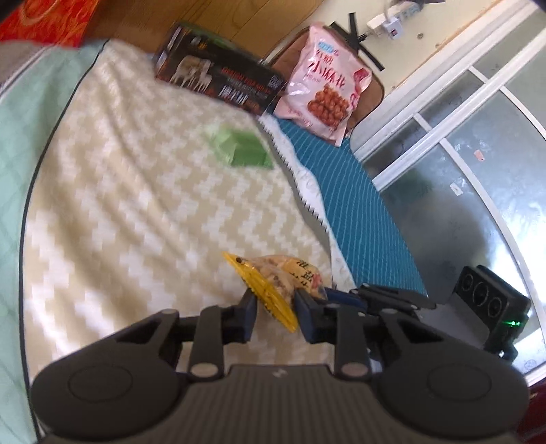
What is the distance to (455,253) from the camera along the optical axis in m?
0.539

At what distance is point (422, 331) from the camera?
7.7 cm

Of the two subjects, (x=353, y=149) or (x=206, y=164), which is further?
(x=353, y=149)

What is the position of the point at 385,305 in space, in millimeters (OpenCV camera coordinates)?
(97, 66, 212)

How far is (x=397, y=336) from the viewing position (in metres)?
0.075

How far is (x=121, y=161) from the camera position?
0.536 feet

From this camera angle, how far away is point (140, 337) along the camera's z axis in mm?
76

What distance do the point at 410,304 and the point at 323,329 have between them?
158 millimetres

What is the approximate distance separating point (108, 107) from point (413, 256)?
2.345 feet

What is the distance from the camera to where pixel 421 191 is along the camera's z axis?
0.617 metres

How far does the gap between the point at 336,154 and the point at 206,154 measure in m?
0.358

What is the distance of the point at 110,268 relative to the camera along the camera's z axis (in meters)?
0.124

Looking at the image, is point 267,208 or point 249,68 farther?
point 249,68

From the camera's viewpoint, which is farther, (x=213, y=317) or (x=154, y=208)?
(x=154, y=208)

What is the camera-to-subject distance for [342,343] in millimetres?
71

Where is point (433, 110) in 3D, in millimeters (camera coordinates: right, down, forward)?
(477, -381, 610)

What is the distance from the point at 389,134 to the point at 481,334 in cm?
71.3
